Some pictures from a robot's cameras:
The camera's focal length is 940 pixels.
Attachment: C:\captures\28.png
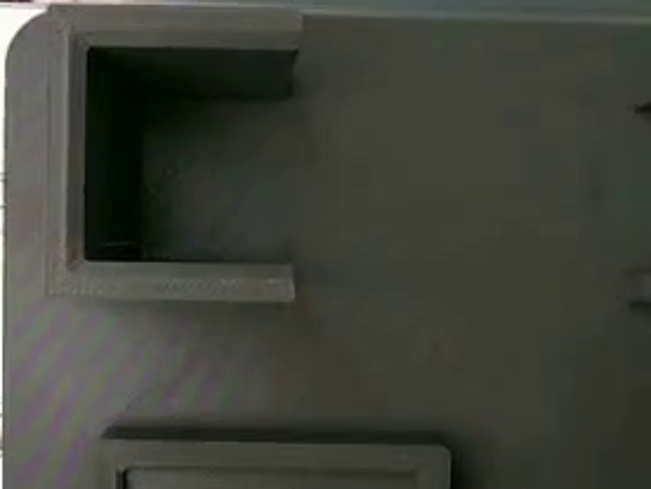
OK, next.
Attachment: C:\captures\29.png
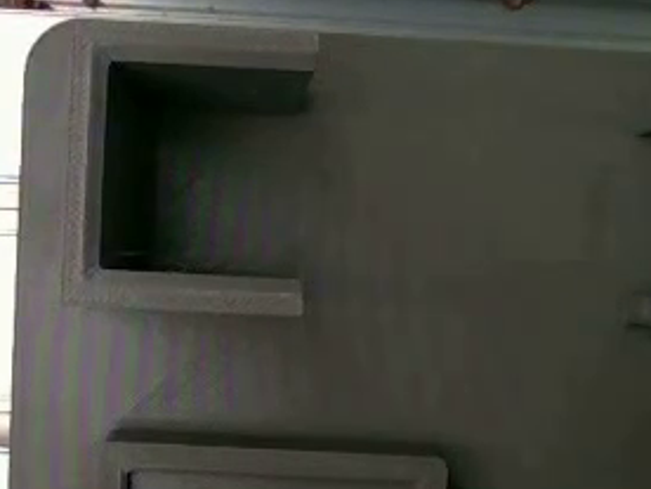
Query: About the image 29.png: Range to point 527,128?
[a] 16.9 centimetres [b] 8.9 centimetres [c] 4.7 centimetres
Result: [a] 16.9 centimetres
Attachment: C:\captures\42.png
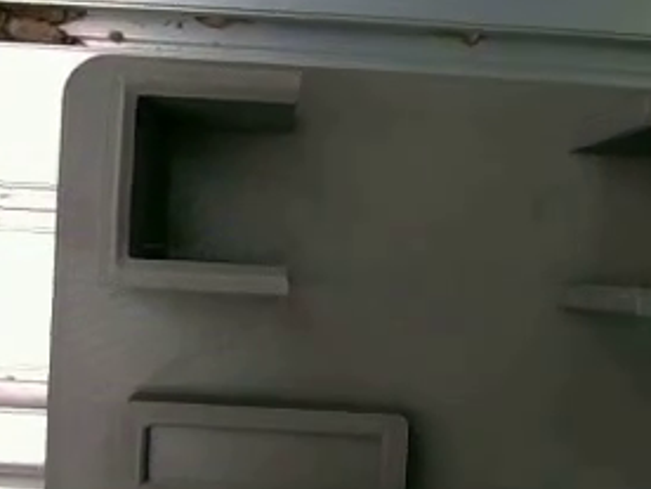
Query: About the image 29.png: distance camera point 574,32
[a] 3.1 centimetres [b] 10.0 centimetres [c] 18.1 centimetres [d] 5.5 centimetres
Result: [c] 18.1 centimetres
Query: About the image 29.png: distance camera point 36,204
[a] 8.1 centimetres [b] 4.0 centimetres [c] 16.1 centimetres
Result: [c] 16.1 centimetres
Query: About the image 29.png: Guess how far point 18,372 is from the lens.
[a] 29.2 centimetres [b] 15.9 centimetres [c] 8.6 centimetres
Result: [b] 15.9 centimetres
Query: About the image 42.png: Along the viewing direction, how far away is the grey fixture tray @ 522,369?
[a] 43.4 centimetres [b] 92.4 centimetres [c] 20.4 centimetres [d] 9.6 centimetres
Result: [c] 20.4 centimetres
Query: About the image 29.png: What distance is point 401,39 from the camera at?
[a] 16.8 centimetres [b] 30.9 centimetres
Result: [a] 16.8 centimetres
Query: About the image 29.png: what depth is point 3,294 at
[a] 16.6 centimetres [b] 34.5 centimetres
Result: [a] 16.6 centimetres
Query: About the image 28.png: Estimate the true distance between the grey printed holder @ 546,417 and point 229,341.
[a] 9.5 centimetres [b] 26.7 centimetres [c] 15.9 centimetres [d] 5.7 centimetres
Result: [d] 5.7 centimetres
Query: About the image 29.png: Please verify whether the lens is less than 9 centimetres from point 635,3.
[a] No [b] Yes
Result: [a] No
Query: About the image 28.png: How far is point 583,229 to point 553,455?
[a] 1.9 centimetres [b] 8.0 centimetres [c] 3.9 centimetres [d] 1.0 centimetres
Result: [c] 3.9 centimetres
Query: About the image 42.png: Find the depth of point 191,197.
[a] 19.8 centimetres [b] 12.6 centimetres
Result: [a] 19.8 centimetres
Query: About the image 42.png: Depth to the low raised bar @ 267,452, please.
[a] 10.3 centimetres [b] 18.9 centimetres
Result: [b] 18.9 centimetres
